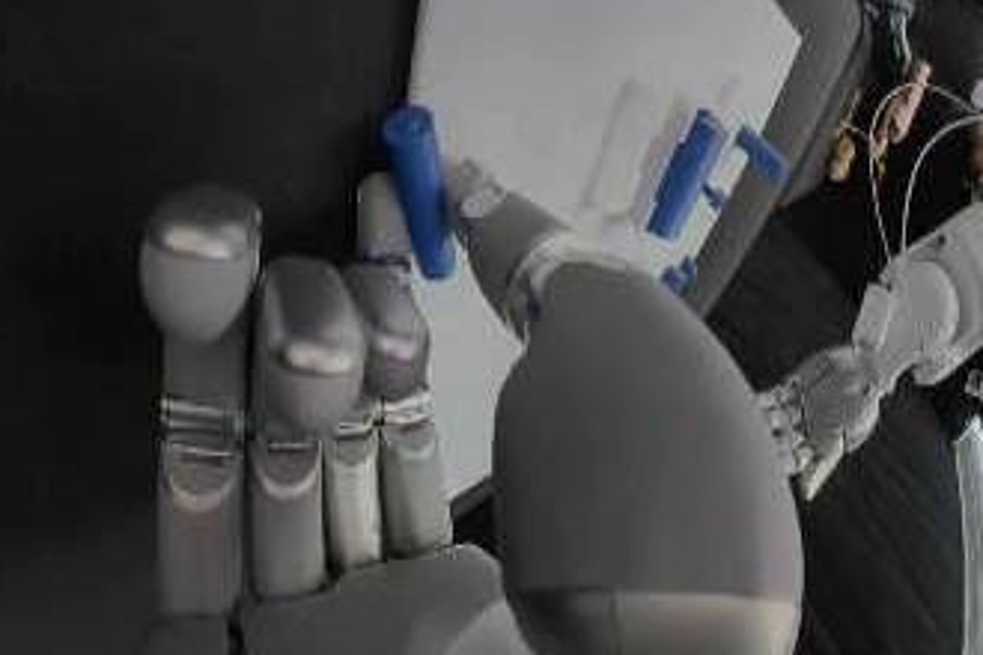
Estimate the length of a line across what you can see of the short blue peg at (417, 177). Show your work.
Real size ≈ 5.4 cm
Edges: (404, 109), (438, 281)
Apparent size = √((438 − 404)² + (281 − 109)²) = 175 px
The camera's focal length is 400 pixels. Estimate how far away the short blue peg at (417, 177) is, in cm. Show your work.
Distance from the camera = focal length × real size ÷ apparent size = 400 × 5.4 ÷ 175 = 12.3 cm
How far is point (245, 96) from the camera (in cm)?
8.6
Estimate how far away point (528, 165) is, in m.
0.155
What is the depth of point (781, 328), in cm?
144.5
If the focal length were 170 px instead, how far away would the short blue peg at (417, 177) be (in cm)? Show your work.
Distance from the camera = focal length × real size ÷ apparent size = 170 × 5.4 ÷ 175 = 5.2 cm
